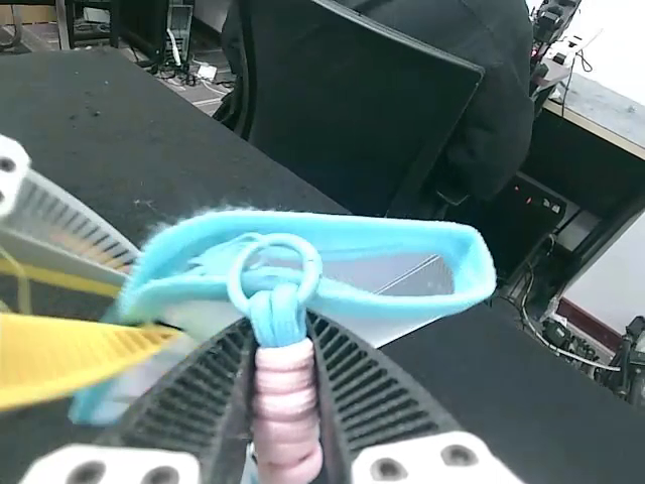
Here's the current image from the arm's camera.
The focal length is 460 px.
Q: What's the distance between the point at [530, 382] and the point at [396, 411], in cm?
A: About 39.8 centimetres, straight-line.
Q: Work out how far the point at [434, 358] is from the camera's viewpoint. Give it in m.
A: Approximately 0.417 metres.
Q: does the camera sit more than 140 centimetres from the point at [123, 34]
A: yep
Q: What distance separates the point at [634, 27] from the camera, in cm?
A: About 146.0 centimetres.
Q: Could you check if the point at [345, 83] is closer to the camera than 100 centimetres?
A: yep
